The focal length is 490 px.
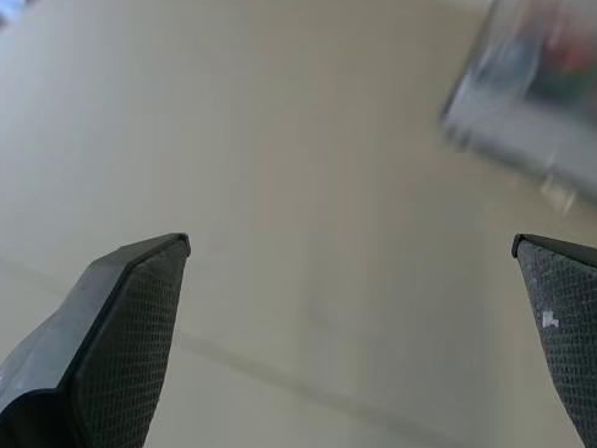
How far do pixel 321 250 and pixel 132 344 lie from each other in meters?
0.262

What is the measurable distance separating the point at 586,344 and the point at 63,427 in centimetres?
7.8

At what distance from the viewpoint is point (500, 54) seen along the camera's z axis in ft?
1.374

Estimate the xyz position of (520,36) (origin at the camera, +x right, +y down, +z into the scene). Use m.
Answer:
(0.202, -0.171, 0.432)

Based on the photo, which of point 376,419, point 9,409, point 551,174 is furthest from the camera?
point 551,174

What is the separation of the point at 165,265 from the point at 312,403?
0.205m

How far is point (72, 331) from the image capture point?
2.55 inches

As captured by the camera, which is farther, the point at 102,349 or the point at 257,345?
the point at 257,345

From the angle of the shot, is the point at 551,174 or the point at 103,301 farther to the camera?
the point at 551,174

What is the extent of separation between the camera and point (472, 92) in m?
0.424

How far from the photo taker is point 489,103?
1.347ft

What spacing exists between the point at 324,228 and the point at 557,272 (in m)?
0.260

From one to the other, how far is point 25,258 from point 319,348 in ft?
0.623

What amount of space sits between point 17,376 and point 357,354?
0.249 metres

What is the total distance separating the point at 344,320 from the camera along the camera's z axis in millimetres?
304

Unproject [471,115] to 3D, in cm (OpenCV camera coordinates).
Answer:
(15.1, -9.4, 41.7)

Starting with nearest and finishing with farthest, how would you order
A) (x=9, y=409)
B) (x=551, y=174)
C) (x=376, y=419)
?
(x=9, y=409), (x=376, y=419), (x=551, y=174)

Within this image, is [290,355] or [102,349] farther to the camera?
[290,355]

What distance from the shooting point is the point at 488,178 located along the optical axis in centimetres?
39.1

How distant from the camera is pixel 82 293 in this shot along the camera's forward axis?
7.2 centimetres

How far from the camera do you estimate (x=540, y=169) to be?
1.266ft

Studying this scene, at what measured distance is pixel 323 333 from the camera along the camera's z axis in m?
0.297

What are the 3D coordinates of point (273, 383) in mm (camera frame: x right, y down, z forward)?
(-14, 90, 274)
